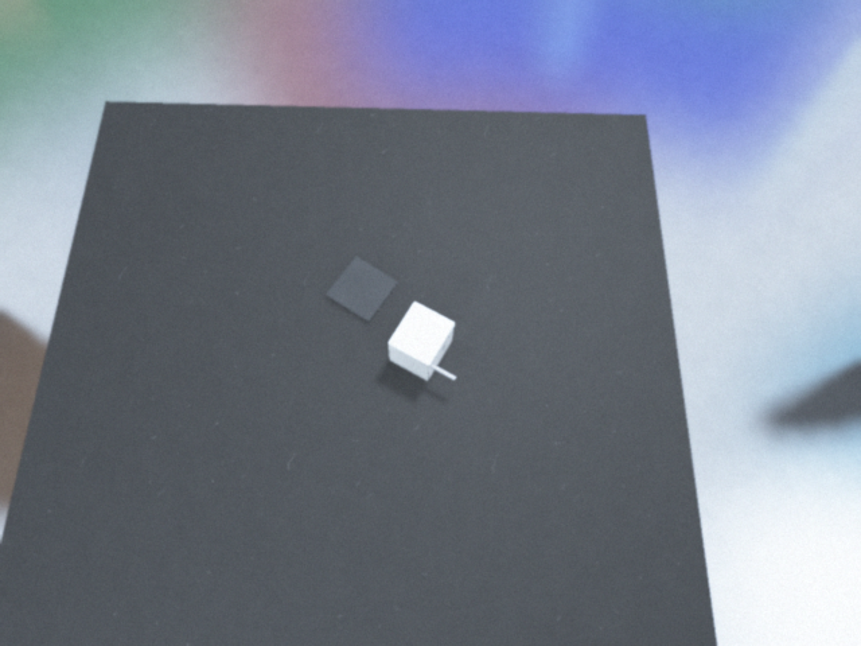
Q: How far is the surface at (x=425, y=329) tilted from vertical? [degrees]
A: 90 deg
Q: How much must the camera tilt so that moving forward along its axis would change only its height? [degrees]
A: 22 deg
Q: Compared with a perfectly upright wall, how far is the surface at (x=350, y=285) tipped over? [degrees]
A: 90 deg
